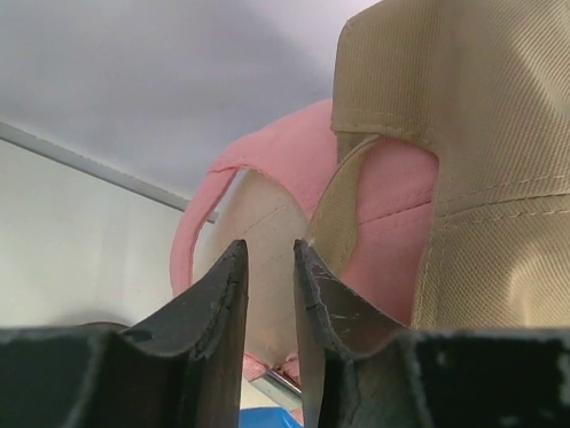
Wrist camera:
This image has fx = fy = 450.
Q1. Has point [439, 225] got more than 5 centimeters of space between it and the camera?
A1. yes

Q2. Has point [522, 225] got more than 7 centimeters of space between it and the camera?
A2. yes

Q3. Has point [30, 113] got more than 90 centimeters of space between it and the camera?
A3. no

Q4. Has point [337, 323] got more than 20 centimeters of space between it and the camera?
A4. no

Q5. Has point [330, 340] got more than 3.6 centimeters of space between it and the camera?
A5. yes

Q6. Has point [77, 109] got more than 100 centimeters of space between it and the camera?
A6. no

Q7. Could you estimate how far point [437, 40] is from the camera?
A7. That's 15.0 centimeters.

